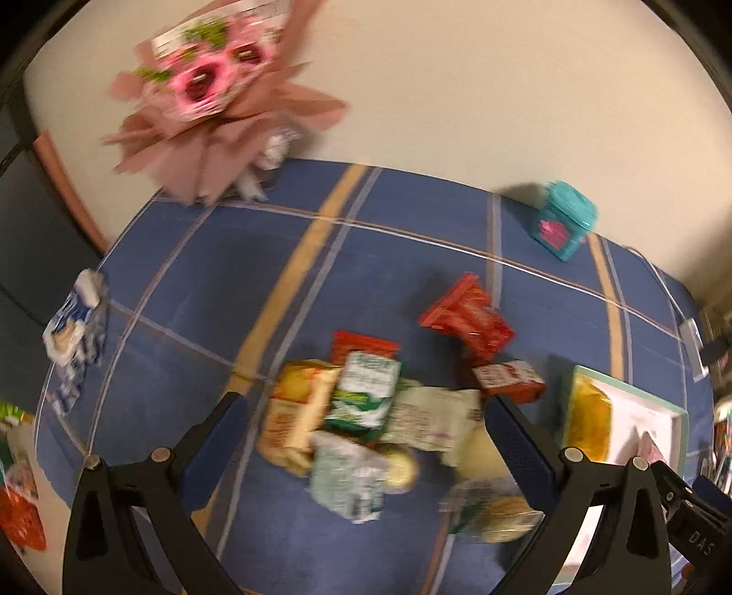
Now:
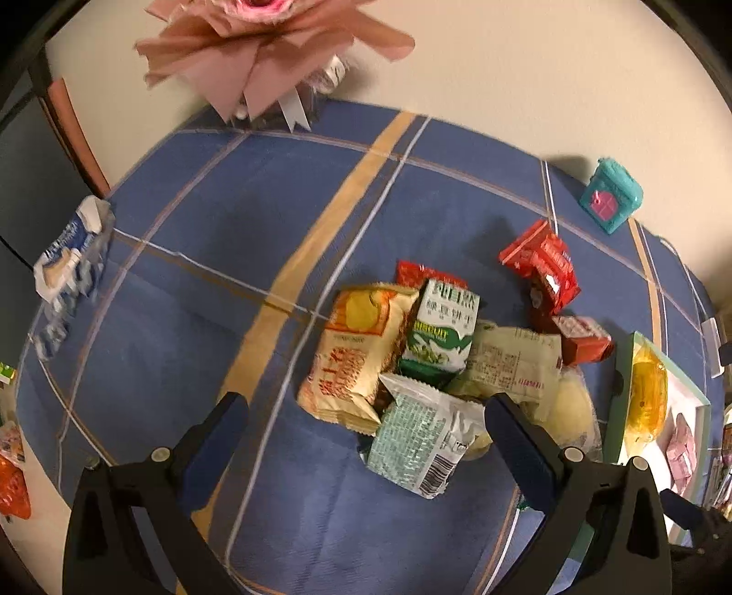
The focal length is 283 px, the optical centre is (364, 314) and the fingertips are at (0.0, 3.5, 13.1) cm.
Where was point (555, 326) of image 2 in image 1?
[475, 378]
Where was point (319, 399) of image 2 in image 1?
[270, 449]
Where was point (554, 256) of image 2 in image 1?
[475, 312]
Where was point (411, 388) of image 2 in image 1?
[332, 442]
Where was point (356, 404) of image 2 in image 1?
[292, 455]
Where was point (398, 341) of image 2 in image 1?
[326, 405]
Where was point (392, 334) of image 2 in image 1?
[320, 401]
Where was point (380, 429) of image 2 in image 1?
[312, 472]
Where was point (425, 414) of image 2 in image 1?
[340, 463]
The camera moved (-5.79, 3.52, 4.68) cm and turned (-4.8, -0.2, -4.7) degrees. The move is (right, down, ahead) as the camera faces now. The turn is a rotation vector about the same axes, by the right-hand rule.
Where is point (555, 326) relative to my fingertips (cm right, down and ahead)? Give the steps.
In image 1: (475, 378)
Lens distortion: too large to triangulate
Estimated depth ≈ 19.2 cm
Right of the camera ≈ 15.5 cm
Down from the camera ≈ 1.0 cm
From the fingertips = (right, down, depth) - fingertips = (15.5, 1.0, 19.2) - (0.0, 3.5, 13.1) = (15.5, -2.5, 6.1) cm
Is that point where the fingertips would close? no
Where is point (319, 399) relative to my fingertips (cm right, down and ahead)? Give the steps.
In image 1: (270, 449)
Lens distortion: too large to triangulate
Estimated depth ≈ 16.3 cm
Right of the camera ≈ -2.7 cm
Down from the camera ≈ 5.1 cm
From the fingertips = (right, down, depth) - fingertips = (-2.7, 5.1, 16.3) - (0.0, 3.5, 13.1) = (-2.7, 1.6, 3.2) cm
Is that point where the fingertips would close? no
